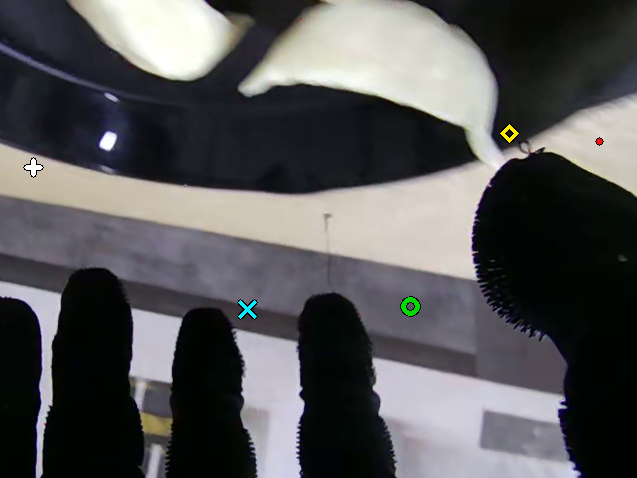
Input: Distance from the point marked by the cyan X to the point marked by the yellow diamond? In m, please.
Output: 0.334 metres
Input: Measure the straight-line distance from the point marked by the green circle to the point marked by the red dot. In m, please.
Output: 0.313 metres
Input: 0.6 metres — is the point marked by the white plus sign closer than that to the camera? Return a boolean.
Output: true
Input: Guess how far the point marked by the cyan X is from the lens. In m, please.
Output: 0.467 metres
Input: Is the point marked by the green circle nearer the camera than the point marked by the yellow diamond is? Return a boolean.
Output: false
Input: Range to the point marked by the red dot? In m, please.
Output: 0.242 metres
